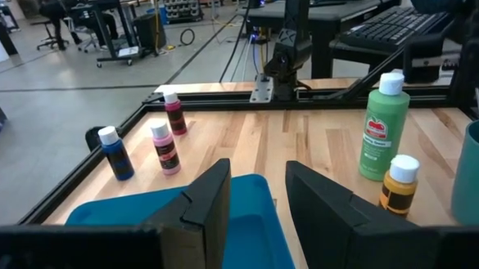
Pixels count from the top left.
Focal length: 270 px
<question>From the wrist camera's view, if the gripper slides right, is it moving toward or away from the green bottle at [387, 108]?</question>
<answer>Toward</answer>
<question>Ranked by vertical place in the image, with rank 1 nearest the top edge, which of the yellow bottle at [399, 183] or the green bottle at [387, 108] has the lower-numbered rank?</question>
<answer>The green bottle</answer>
<question>If rows were numbered upward starting from the bottom edge, which of the green bottle at [387, 108] or the yellow bottle at [399, 183] would be in a higher-numbered row?</question>
<answer>The green bottle</answer>
